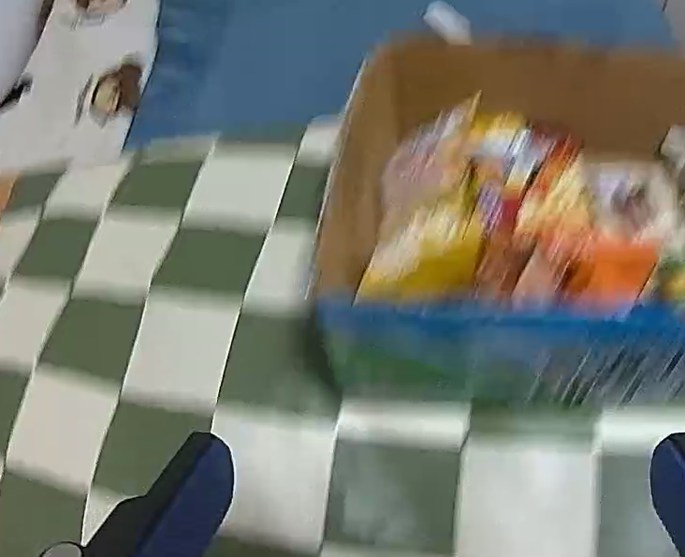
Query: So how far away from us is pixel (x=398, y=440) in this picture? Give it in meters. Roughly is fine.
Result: 0.33 meters
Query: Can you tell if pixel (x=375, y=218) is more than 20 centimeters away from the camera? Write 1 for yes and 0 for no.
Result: 1
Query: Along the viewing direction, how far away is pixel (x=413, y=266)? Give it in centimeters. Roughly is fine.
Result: 31 centimeters
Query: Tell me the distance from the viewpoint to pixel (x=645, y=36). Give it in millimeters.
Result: 1039 millimeters
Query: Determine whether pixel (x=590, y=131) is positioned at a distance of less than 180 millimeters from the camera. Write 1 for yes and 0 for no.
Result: 0
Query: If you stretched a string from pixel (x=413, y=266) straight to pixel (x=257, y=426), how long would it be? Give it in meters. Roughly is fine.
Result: 0.14 meters
